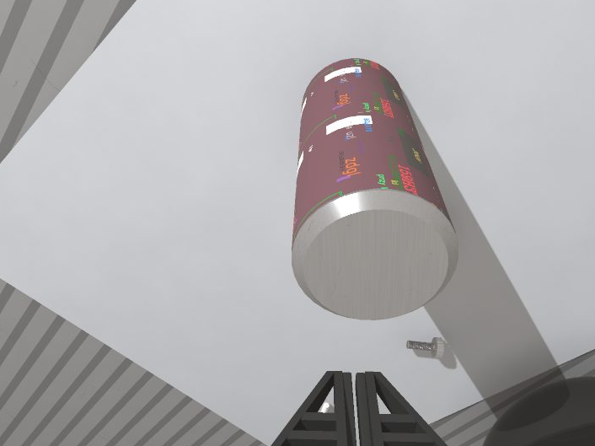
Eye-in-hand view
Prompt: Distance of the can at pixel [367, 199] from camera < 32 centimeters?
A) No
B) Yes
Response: B

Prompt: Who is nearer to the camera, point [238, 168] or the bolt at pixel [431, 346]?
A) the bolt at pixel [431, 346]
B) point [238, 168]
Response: B

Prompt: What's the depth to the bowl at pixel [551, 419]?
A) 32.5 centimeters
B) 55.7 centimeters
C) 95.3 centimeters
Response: A

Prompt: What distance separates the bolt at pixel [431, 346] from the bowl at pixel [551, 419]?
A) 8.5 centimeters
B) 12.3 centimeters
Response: A

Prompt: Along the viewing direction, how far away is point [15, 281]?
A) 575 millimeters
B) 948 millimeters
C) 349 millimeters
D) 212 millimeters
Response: C

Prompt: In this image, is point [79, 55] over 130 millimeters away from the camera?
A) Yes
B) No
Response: A

